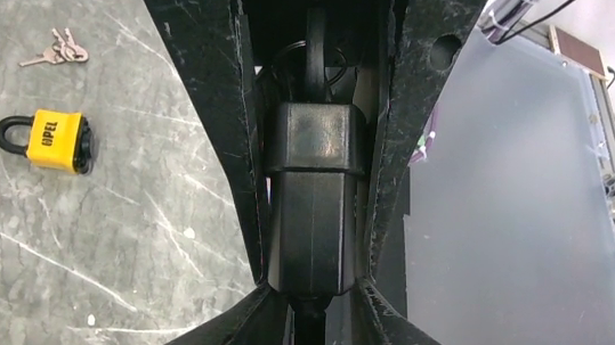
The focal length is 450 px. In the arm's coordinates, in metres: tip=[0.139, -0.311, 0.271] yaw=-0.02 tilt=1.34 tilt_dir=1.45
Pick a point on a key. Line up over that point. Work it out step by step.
Key: pixel (49, 55)
Where the gripper would land: (315, 286)
Offset right in the image ≈ -0.174 m
Offset up in the image ≈ 0.269 m
Image right, in the arm's axes = (cos(yaw), sin(yaw)) = (cos(-0.02), sin(-0.02)) = (1.000, -0.020)
Image up, in the arm's axes = (-sin(yaw), cos(yaw)) = (0.020, 1.000)
Move = offset right × image right + offset up × image up = -0.174 × (1.000, -0.020) + 0.269 × (0.020, 1.000) = (-0.169, 0.272) m
Goal = tip + move = (0.139, -0.311) + (-0.169, 0.272) = (-0.030, -0.039) m
Distance to move = √((-0.169)² + 0.272²) = 0.320 m
Lined up before the move (within 0.02 m)? 0.320 ≥ 0.02, so no
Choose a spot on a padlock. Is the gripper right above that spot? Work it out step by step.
Padlock: pixel (62, 139)
Where the gripper would land: (315, 286)
Offset right in the image ≈ -0.137 m
Offset up in the image ≈ 0.169 m
Image right, in the arm's axes = (cos(yaw), sin(yaw)) = (cos(-0.02), sin(-0.02)) = (1.000, -0.020)
Image up, in the arm's axes = (-sin(yaw), cos(yaw)) = (0.020, 1.000)
Move = offset right × image right + offset up × image up = -0.137 × (1.000, -0.020) + 0.169 × (0.020, 1.000) = (-0.134, 0.172) m
Goal = tip + move = (0.139, -0.311) + (-0.134, 0.172) = (0.005, -0.139) m
Distance to move = √((-0.134)² + 0.172²) = 0.218 m
Lined up (within 0.02 m)? 0.218 ≥ 0.02, so no
